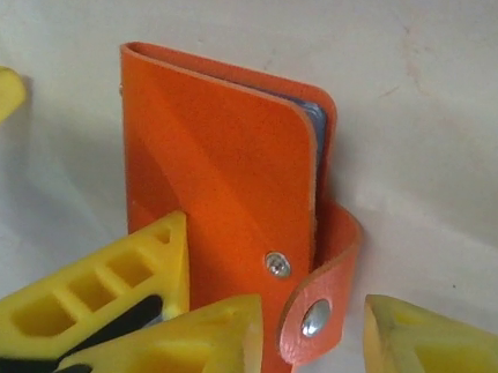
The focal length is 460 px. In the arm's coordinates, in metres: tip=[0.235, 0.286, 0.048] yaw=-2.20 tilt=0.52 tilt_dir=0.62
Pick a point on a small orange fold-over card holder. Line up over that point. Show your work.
Small orange fold-over card holder: at (220, 148)
Spot straight below the gripper: (355, 265)
Gap right in the image ≈ -0.040 m
Gap up in the image ≈ 0.024 m
Image right, in the arm's axes = (cos(yaw), sin(yaw)) = (cos(-2.20), sin(-2.20)) = (-0.589, -0.808)
Image up, in the arm's axes = (-sin(yaw), cos(yaw)) = (0.808, -0.589)
Move = gap right × image right + gap up × image up = -0.040 × (-0.589, -0.808) + 0.024 × (0.808, -0.589) = (0.043, 0.018) m
Target = tip + move = (0.235, 0.286) + (0.043, 0.018) = (0.278, 0.304) m
Distance to move = √(0.043² + 0.018²) = 0.047 m
Lined up before moving (within 0.02 m)? 0.047 ≥ 0.02, so no
